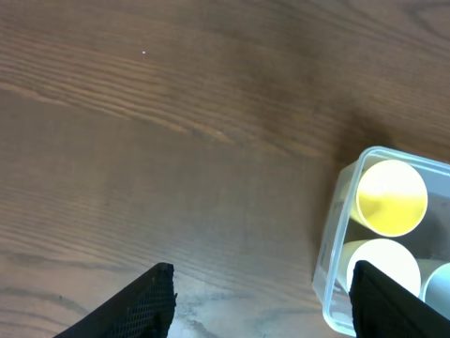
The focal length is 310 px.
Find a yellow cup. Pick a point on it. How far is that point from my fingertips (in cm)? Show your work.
Where the fingertips would meet: at (253, 277), depth ≈ 9.5 cm
Yellow cup: at (390, 207), depth ≈ 33.5 cm
Forward = object depth - fingertip depth = 33.5 - 9.5 = 24.0 cm
Right of the fingertips ≈ 14.9 cm
Down from the fingertips ≈ 0.9 cm
Total distance = √(forward² + right² + down²) = √(24.0² + 14.9² + 0.9²) = 28.3 cm
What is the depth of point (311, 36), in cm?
42.4
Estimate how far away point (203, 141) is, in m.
0.398
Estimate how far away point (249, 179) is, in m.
0.396
